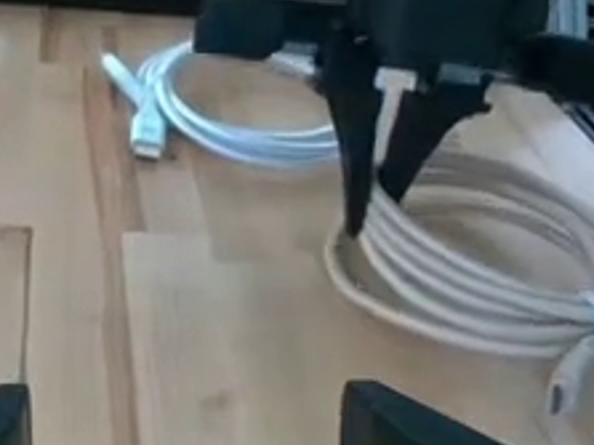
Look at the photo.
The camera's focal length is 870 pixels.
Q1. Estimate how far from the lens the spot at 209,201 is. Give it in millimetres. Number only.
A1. 459

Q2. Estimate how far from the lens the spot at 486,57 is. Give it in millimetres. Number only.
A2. 344

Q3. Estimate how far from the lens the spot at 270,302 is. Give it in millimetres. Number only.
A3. 401

